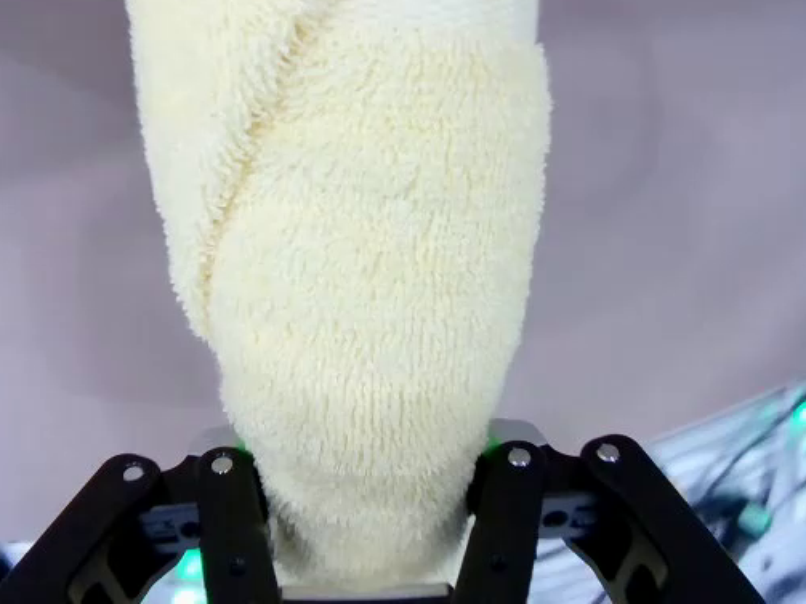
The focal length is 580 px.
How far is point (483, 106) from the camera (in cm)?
7.7
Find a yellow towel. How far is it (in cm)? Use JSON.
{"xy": [345, 103], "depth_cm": 7.6}
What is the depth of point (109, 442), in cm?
27.7
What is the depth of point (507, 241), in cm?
8.6
